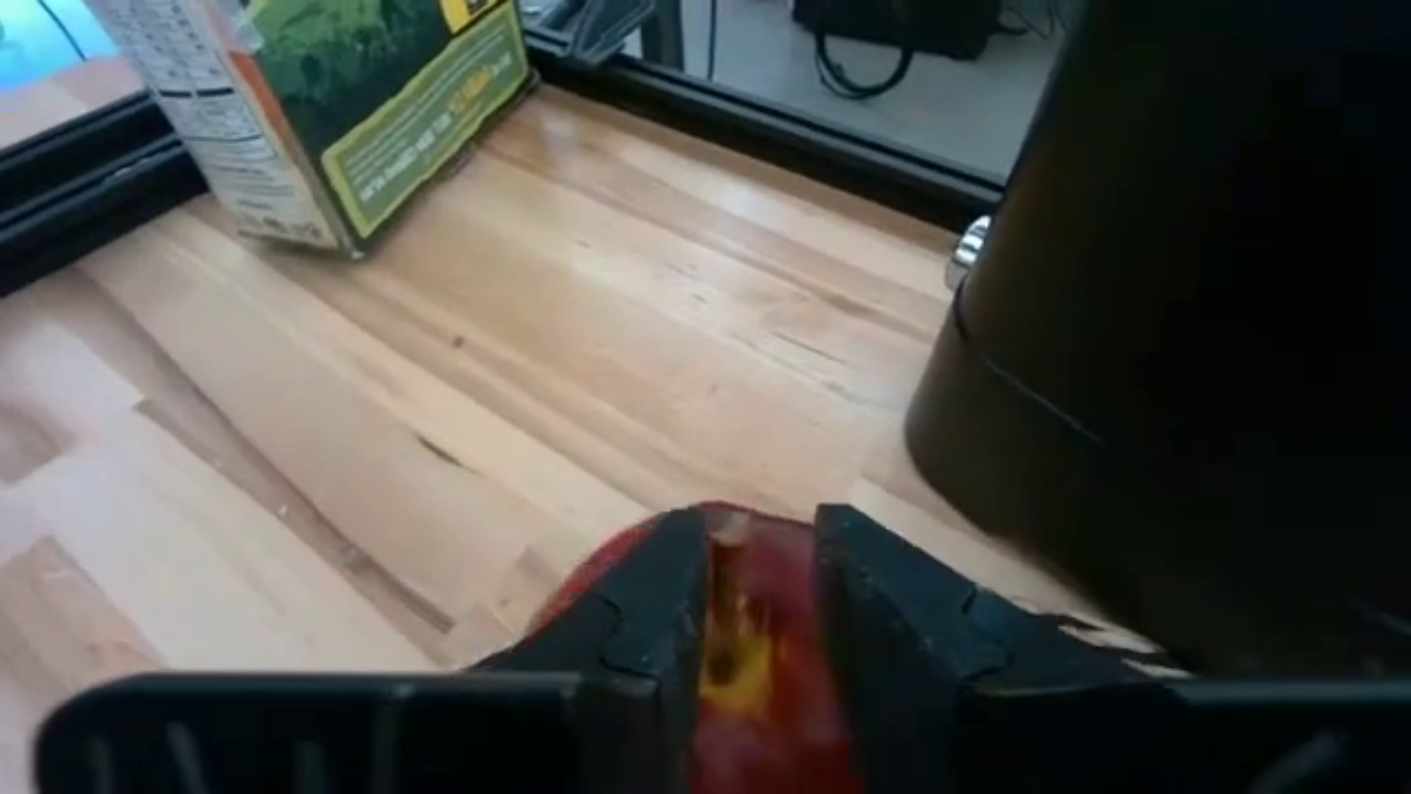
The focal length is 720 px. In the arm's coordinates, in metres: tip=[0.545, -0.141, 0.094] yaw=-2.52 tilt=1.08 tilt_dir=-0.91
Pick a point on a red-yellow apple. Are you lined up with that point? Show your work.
Red-yellow apple: at (739, 640)
Going straight down, the gripper lands at: (769, 721)
Error right in the image ≈ -0.004 m
Error up in the image ≈ -0.017 m, ignoring height (the point only appears above the landing spot because of the viewpoint)
Image right, in the arm's axes = (cos(yaw), sin(yaw)) = (cos(-2.52), sin(-2.52)) = (-0.813, -0.582)
Image up, in the arm's axes = (-sin(yaw), cos(yaw)) = (0.582, -0.813)
Move = error right · image right + error up · image up = -0.004 · (-0.813, -0.582) + (-0.017) · (0.582, -0.813) = (-0.007, 0.016) m
Goal = tip + move = (0.545, -0.141) + (-0.007, 0.016) = (0.538, -0.125) m
Distance to move = √((-0.007)² + 0.016²) = 0.017 m
Lined up (within 0.02 m)? 0.017 < 0.02, so yes
